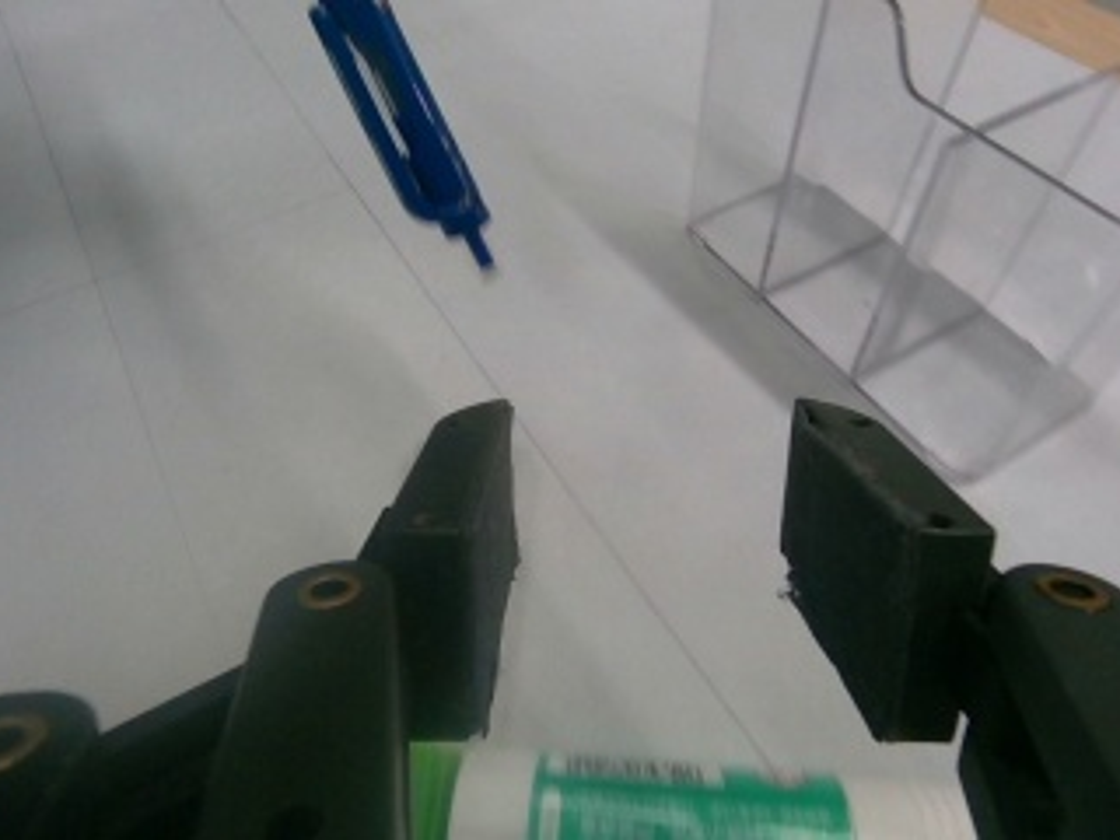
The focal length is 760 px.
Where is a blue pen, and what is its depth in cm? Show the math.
Pixel: (418, 155)
Endpoints: (376, 148), (443, 115)
Apparent size = √((443 - 376)² + (148 - 115)²) = 75 px
Physical size ≈ 1.4 cm
Depth = focal length · physical size / apparent size = 760 · 1.4 / 75 = 14.2 cm
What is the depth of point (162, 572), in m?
0.190
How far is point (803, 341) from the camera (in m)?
0.234
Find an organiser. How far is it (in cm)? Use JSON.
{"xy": [967, 208], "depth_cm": 15.9}
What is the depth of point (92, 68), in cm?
33.1
